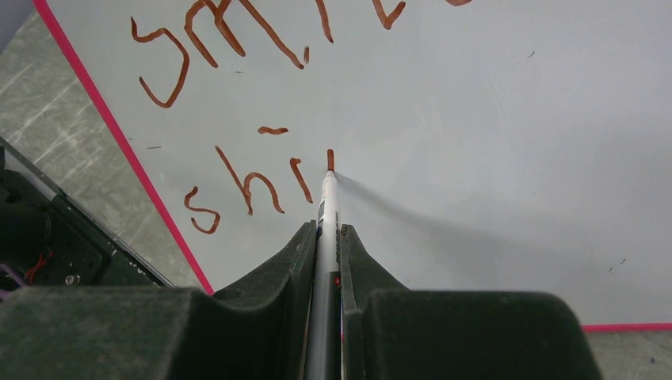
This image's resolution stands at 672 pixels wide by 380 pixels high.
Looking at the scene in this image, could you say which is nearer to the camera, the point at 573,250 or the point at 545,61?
the point at 545,61

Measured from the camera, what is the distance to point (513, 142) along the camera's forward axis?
0.17 meters

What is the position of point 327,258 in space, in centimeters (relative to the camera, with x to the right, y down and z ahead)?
(-0.5, 2.3, 11.4)

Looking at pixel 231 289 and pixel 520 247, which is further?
pixel 520 247

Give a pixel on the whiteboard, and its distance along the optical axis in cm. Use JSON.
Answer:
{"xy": [491, 158], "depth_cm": 17.5}

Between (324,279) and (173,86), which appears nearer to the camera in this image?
(324,279)

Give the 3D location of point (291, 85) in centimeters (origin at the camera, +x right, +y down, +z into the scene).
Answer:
(-2.5, -5.0, 16.9)

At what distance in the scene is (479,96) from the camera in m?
0.16

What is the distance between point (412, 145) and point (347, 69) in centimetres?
5.0

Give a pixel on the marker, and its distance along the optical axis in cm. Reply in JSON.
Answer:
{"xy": [328, 207], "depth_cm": 15.3}

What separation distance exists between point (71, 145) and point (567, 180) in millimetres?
502

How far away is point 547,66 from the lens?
0.15 m

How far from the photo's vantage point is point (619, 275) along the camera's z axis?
20.6 cm

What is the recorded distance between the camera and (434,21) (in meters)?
0.15

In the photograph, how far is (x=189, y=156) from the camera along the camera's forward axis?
7.77 inches

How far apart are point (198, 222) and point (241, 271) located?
48mm

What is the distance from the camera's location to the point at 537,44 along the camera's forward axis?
0.478 feet

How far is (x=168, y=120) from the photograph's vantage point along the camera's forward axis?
0.611 ft

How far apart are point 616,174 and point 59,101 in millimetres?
568
